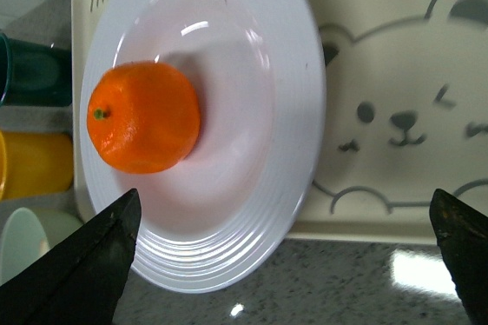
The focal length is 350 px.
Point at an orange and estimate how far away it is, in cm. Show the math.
Pixel: (143, 116)
Edge pixels: (87, 117), (200, 117)
Apparent size = 200 - 87 = 113 px
Physical size ≈ 7.0 cm
Distance from the camera = focal length × physical size / apparent size = 350 × 7.0 / 113 = 21.7 cm
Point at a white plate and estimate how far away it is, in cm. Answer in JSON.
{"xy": [211, 5], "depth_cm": 23.0}
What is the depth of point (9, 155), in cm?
31.5
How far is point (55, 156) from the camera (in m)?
0.35
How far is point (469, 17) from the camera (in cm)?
14.3
